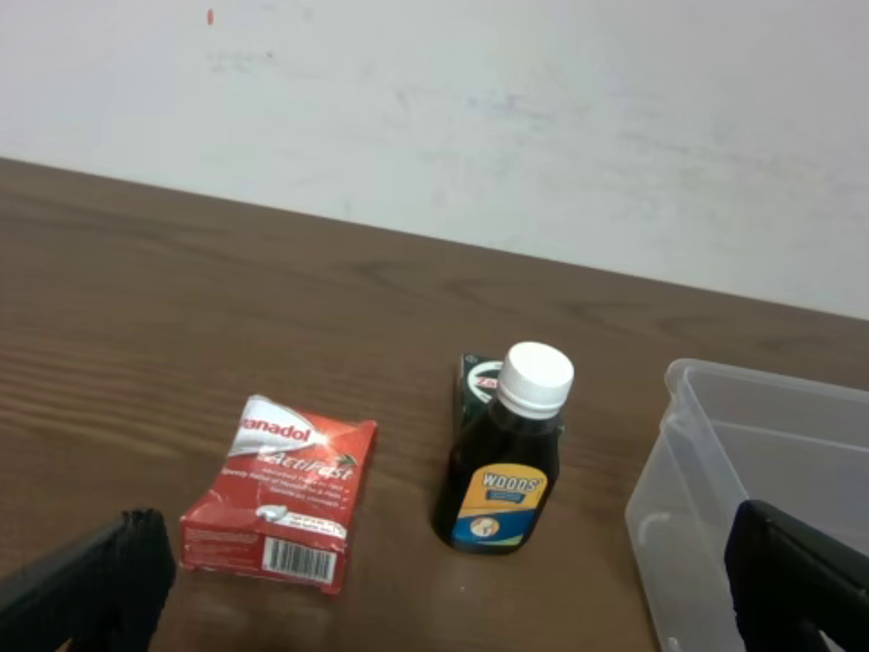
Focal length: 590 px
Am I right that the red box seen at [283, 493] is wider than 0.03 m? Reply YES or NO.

YES

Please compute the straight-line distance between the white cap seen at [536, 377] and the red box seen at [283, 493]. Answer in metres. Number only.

0.120

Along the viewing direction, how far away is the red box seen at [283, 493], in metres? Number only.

0.255

